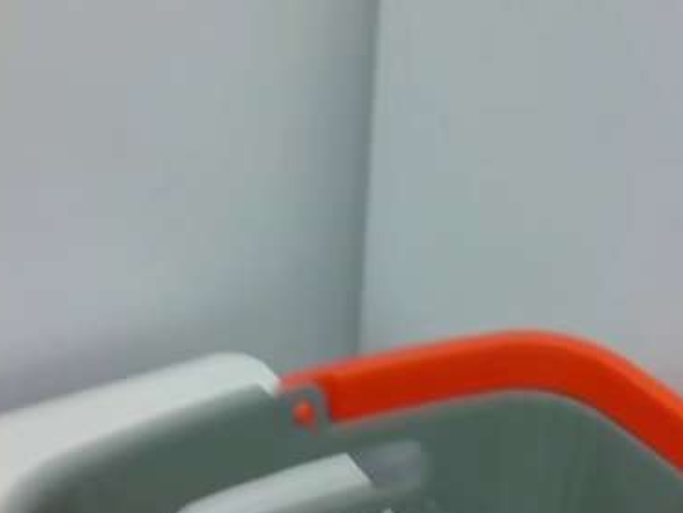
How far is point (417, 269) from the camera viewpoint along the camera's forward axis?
2.255ft

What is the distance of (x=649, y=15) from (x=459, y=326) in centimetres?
24.2

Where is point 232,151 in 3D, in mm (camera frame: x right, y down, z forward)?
(-72, -69, 738)

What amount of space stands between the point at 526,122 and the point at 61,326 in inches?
14.03

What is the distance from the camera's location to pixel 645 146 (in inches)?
18.21

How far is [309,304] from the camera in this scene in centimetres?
82.4

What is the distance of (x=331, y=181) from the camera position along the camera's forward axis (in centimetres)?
78.4

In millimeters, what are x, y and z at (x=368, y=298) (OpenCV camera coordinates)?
(19, 30, 791)

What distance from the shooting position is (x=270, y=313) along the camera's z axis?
32.02 inches

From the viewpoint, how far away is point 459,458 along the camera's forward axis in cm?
47.1

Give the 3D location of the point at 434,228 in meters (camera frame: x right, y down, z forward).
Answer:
(0.055, -0.016, 0.652)

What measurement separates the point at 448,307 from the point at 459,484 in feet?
0.614

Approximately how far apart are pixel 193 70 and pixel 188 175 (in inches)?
2.85

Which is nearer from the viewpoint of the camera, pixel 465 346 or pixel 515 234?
pixel 465 346

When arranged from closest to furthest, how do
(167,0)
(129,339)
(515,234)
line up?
(515,234) → (167,0) → (129,339)

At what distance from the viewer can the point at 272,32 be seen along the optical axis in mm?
708

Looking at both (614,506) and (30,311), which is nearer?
(614,506)

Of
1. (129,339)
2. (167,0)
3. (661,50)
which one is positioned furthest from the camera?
(129,339)

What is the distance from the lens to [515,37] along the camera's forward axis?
0.541m

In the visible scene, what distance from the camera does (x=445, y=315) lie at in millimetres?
654

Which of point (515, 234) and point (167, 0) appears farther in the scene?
point (167, 0)

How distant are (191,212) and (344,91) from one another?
0.132m

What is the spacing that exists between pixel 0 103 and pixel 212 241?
0.565 ft
